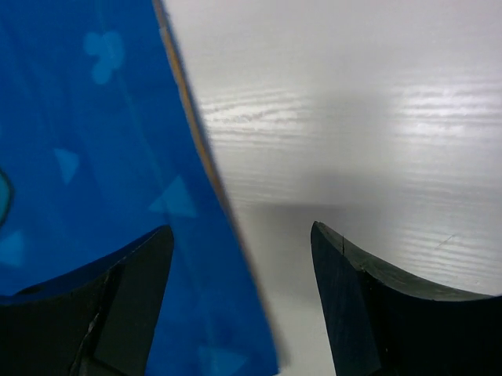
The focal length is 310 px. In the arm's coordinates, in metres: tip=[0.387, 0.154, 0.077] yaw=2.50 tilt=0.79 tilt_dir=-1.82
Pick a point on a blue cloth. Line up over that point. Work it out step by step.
Blue cloth: pixel (102, 168)
Spot straight below the gripper: (274, 208)
Gap right in the image ≈ -0.135 m
Gap up in the image ≈ 0.024 m
Image right, in the arm's axes = (cos(yaw), sin(yaw)) = (cos(2.50), sin(2.50)) = (-0.801, 0.598)
Image up, in the arm's axes = (-sin(yaw), cos(yaw)) = (-0.598, -0.801)
Move = gap right × image right + gap up × image up = -0.135 × (-0.801, 0.598) + 0.024 × (-0.598, -0.801) = (0.094, -0.100) m
New position = tip + move = (0.387, 0.154) + (0.094, -0.100) = (0.481, 0.054) m
Length of the move = √(0.094² + (-0.100)²) = 0.137 m
Lined up before the move (within 0.02 m)? 0.137 ≥ 0.02, so no
